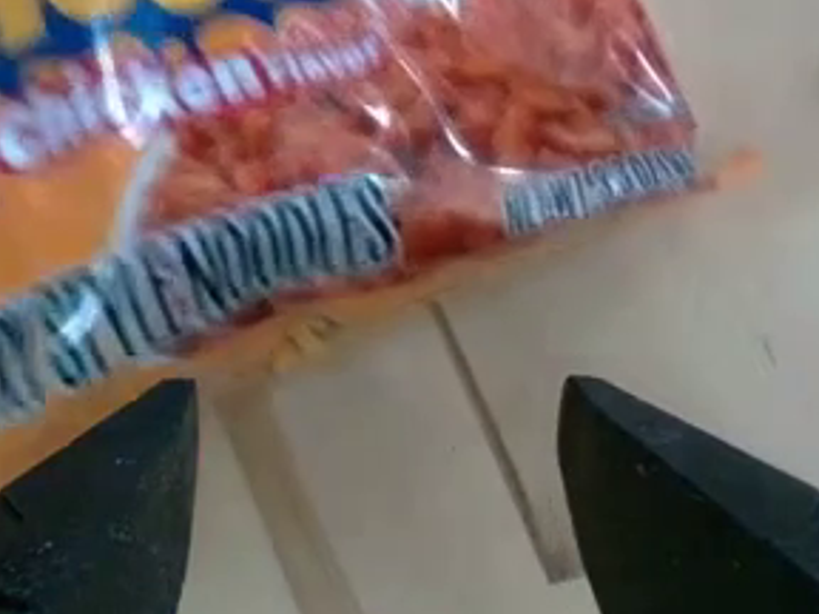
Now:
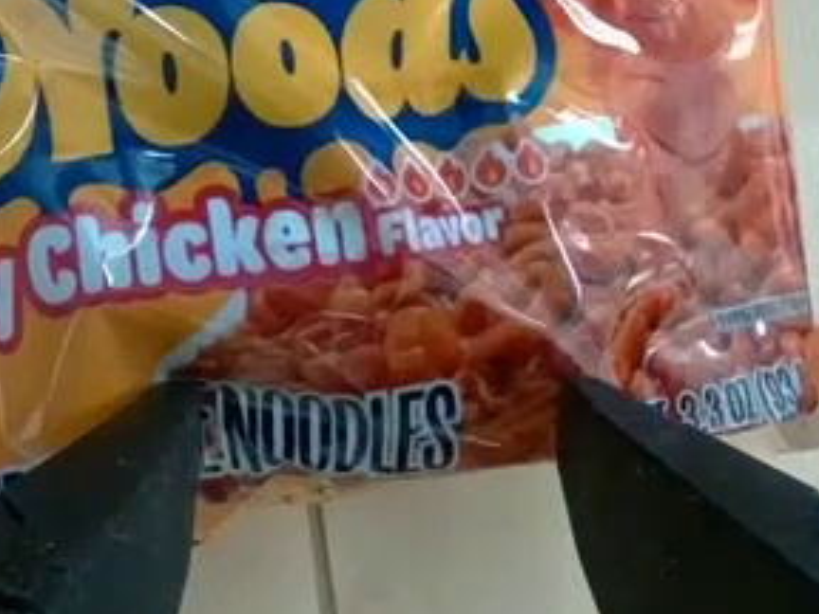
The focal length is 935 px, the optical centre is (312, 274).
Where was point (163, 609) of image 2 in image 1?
on the gripper
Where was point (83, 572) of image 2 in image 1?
on the gripper
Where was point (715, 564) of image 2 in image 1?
on the gripper
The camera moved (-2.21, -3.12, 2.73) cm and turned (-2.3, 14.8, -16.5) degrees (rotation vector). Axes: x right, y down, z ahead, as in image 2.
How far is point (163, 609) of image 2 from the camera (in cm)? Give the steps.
In image 1: it moves with the camera, so can't triangulate
Depth ~ 8.9 cm
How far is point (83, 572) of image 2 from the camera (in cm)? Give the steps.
In image 1: it moves with the camera, so can't triangulate
Depth ~ 6.7 cm
